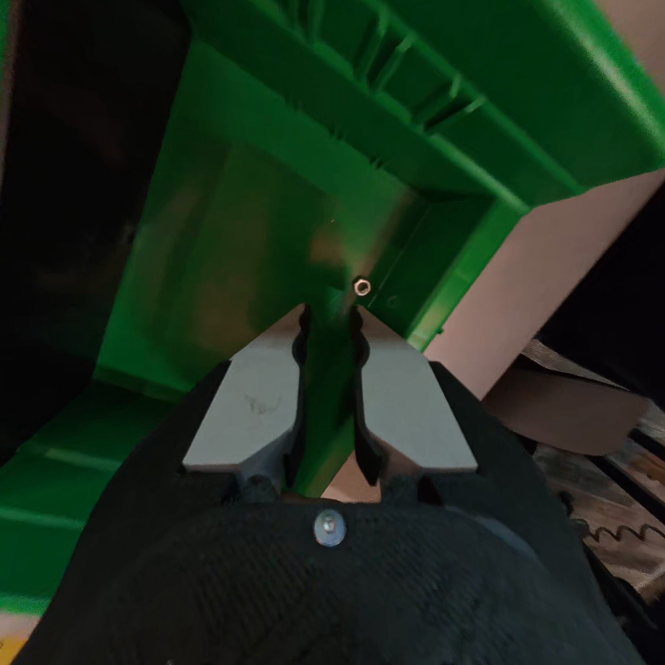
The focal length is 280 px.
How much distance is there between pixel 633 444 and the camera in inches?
57.22

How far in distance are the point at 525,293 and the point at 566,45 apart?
16.1cm

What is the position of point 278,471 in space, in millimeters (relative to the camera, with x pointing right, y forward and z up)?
(-14, 72, -36)

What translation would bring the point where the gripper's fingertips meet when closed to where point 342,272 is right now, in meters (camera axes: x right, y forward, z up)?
(0.007, 0.013, 0.021)

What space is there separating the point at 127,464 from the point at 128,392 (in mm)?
139

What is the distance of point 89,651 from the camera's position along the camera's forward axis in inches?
1.47

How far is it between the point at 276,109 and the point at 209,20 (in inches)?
1.41

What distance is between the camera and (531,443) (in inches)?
48.77

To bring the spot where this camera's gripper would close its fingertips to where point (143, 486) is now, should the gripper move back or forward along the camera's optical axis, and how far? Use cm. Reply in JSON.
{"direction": "back", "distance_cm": 9.3}

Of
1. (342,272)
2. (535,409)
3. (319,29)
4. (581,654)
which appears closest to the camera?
(581,654)

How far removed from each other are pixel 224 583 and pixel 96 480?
0.433 ft

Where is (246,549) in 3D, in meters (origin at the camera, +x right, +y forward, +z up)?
(-0.014, 0.047, -0.036)

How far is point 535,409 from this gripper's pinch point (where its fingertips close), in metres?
0.30

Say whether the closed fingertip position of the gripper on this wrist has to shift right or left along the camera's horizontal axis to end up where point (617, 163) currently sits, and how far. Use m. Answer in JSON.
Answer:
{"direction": "right", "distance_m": 0.073}

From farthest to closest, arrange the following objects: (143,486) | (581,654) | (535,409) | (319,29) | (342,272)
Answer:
1. (535,409)
2. (342,272)
3. (319,29)
4. (143,486)
5. (581,654)

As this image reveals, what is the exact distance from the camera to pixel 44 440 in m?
0.13

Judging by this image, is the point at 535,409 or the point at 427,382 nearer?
the point at 427,382

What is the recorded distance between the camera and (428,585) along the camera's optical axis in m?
0.04

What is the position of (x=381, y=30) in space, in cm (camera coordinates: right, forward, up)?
(1.2, 6.7, 7.3)

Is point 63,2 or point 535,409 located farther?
point 535,409

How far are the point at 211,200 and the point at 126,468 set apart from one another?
0.13 m

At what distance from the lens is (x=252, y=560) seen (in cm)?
4.6

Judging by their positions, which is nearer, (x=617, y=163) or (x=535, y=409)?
(x=617, y=163)

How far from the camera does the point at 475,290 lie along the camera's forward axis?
0.18 m

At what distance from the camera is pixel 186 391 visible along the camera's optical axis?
18.4cm

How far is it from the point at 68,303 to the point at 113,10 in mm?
97

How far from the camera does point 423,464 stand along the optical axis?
0.209 ft
